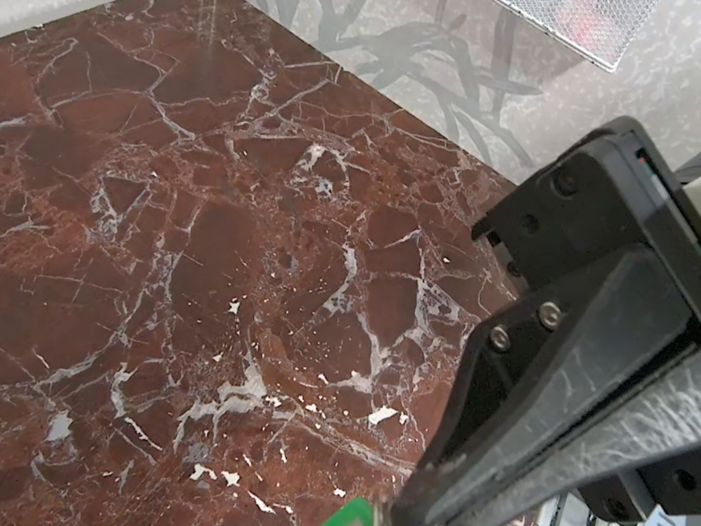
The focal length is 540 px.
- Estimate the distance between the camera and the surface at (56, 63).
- 60.8 centimetres
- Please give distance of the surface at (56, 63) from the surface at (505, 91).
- 55.0 centimetres
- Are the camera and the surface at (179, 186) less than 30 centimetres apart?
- No
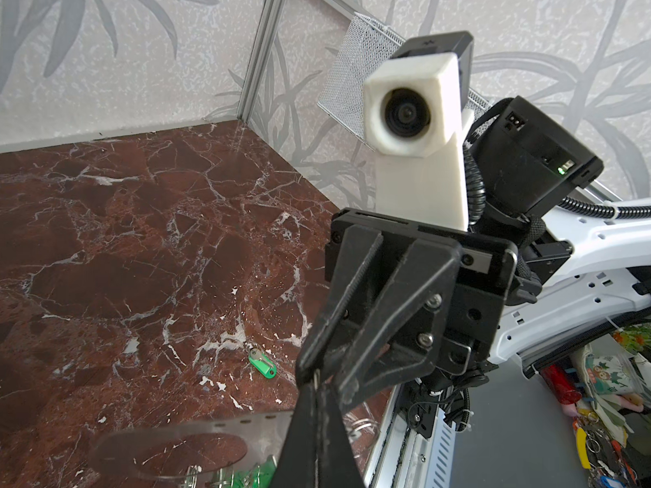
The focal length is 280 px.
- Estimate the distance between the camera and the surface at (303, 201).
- 71.7 centimetres
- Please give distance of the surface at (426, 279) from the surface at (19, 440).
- 40.0 centimetres
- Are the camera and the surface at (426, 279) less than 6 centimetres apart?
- No
